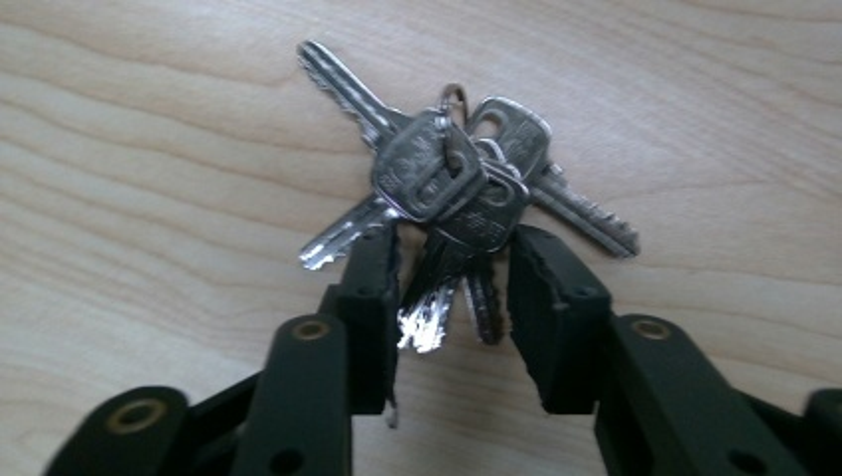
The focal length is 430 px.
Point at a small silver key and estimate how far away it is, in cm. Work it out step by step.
Location: (521, 137)
Edges: (484, 101), (626, 256)
Size in the image = √((626 - 484)² + (256 - 101)²) = 210 px
Real size ≈ 5.1 cm
Distance = focal length × real size / size in the image = 430 × 5.1 / 210 = 10.4 cm
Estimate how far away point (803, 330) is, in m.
0.107
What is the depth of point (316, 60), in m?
0.102
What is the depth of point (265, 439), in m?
0.049
